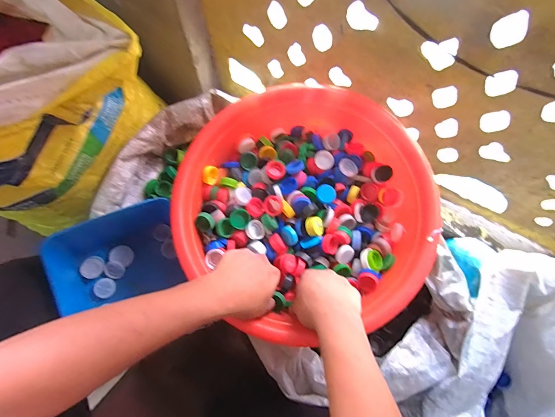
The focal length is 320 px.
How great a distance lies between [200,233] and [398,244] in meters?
0.32

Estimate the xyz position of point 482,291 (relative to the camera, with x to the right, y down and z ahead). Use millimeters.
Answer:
(349, 141, 549)

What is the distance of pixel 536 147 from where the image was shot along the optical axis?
0.49 m

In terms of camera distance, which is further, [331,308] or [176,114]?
[176,114]

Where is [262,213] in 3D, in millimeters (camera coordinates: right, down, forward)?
(-24, 9, 527)

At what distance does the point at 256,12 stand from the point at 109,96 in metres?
0.28

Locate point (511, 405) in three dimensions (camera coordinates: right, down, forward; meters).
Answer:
(0.458, 0.384, 0.632)

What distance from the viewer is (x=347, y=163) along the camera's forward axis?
1.813ft

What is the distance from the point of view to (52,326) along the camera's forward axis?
292 mm

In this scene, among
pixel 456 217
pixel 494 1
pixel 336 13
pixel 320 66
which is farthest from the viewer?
pixel 456 217

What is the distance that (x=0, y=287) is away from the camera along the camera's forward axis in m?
0.45

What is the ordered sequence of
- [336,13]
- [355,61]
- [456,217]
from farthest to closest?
1. [456,217]
2. [355,61]
3. [336,13]

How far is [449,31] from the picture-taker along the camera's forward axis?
0.40 m

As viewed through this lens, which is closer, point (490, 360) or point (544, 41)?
point (544, 41)

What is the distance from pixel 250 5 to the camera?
0.53 metres

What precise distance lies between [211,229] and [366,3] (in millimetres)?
387

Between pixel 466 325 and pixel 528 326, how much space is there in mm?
193

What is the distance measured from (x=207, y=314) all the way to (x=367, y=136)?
0.40 meters

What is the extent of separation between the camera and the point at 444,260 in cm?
55.6

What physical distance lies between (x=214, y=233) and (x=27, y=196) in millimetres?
274

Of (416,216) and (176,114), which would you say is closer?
(416,216)

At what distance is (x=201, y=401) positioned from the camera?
76.0cm

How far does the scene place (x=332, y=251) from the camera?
20.17 inches
